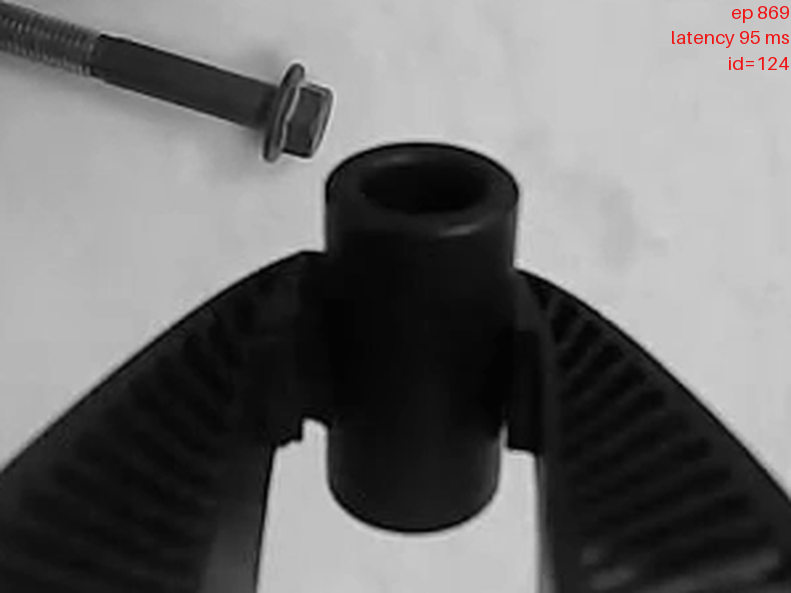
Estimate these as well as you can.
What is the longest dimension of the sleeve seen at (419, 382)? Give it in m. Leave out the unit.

0.045

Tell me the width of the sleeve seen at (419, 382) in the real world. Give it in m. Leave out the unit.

0.021

